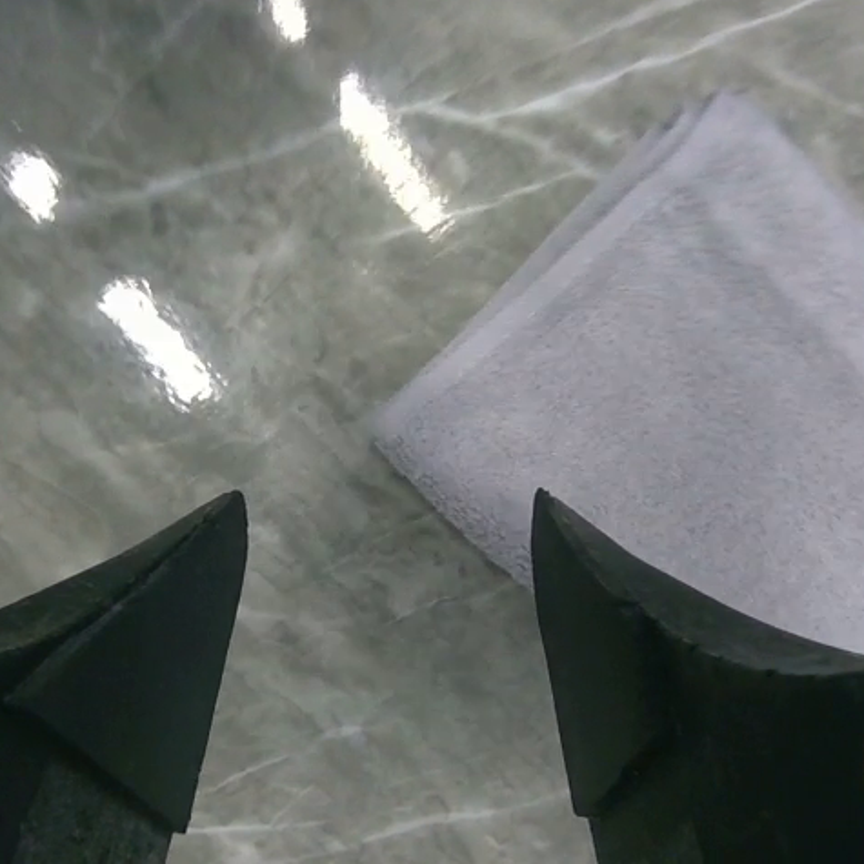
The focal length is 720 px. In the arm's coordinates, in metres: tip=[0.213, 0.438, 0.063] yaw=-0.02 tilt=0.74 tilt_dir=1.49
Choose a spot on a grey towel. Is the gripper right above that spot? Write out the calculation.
Grey towel: pixel (710, 362)
Going straight down, the gripper lands at: (382, 466)
Gap right in the picture: about 0.092 m
Gap up in the picture: about 0.029 m
Picture right, in the arm's axes = (cos(yaw), sin(yaw)) = (cos(-0.02), sin(-0.02)) = (1.000, -0.020)
Picture up, in the arm's axes = (-sin(yaw), cos(yaw)) = (0.020, 1.000)
Move = gap right * picture right + gap up * picture up = 0.092 * (1.000, -0.020) + 0.029 * (0.020, 1.000) = (0.093, 0.027) m
Goal = tip + move = (0.213, 0.438) + (0.093, 0.027) = (0.306, 0.465) m
Distance to move = sqrt(0.093^2 + 0.027^2) = 0.097 m
Lined up (within 0.02 m)? 0.097 >= 0.02, so no
